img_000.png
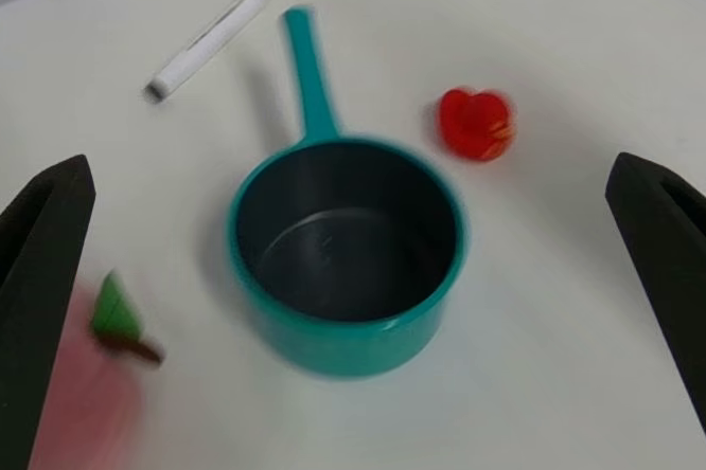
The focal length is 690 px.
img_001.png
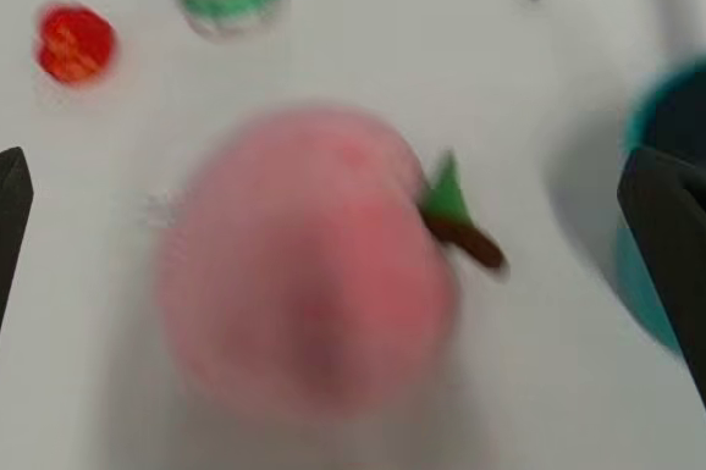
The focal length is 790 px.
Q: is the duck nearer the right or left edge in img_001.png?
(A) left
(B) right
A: A
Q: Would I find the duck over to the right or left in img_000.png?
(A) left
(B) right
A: B
